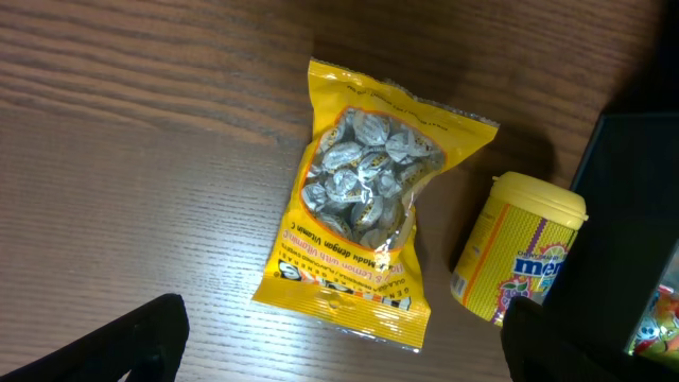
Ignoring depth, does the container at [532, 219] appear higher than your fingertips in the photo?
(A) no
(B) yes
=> B
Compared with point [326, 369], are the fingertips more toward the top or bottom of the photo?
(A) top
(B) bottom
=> A
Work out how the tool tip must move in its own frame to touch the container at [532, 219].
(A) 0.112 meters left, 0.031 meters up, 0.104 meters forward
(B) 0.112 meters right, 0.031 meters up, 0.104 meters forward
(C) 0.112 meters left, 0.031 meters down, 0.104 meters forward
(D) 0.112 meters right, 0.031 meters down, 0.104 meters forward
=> D
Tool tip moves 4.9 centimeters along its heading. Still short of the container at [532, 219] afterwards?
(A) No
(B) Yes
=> B
